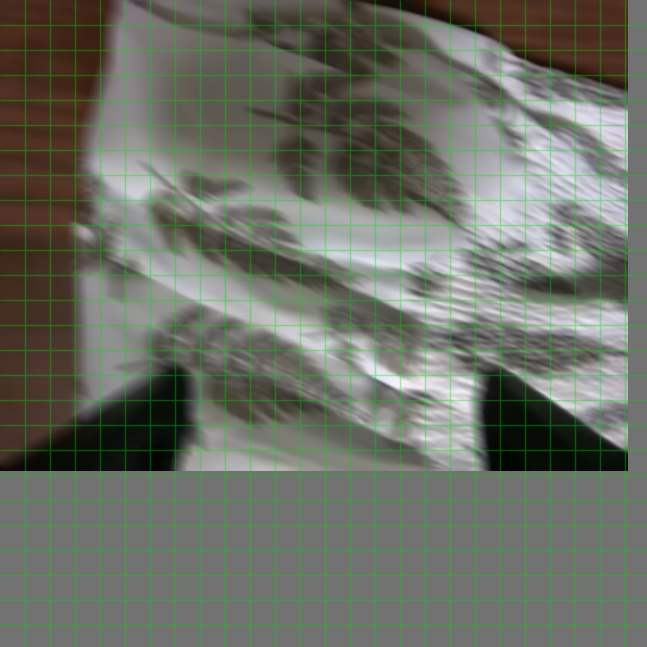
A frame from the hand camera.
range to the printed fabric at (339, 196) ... 0.157 m
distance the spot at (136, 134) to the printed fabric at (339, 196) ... 0.078 m
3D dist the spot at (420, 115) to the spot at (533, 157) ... 0.055 m
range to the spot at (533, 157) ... 0.170 m
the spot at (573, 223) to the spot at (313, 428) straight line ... 0.147 m
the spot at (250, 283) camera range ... 0.171 m
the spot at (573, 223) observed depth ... 0.187 m
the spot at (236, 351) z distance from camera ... 0.177 m
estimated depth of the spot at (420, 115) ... 0.153 m
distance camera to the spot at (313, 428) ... 0.179 m
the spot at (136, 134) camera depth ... 0.159 m
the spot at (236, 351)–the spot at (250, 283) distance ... 0.031 m
